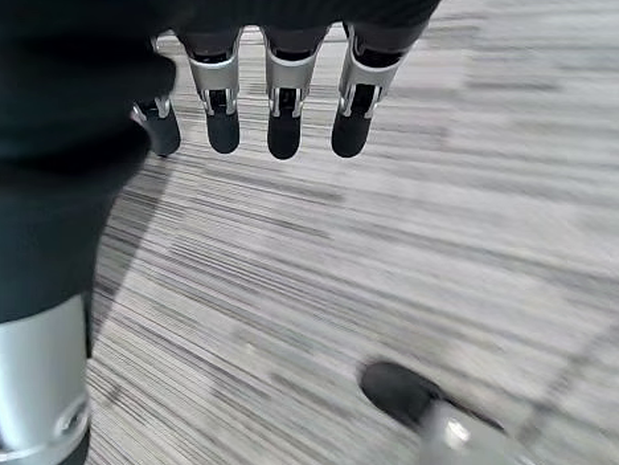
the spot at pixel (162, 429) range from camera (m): 0.687
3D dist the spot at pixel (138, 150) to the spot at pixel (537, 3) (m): 0.812
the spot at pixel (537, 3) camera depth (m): 0.709
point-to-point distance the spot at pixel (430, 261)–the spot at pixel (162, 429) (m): 0.524
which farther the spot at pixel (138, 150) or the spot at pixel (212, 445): spot at pixel (212, 445)
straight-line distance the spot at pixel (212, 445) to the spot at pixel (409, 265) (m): 0.419
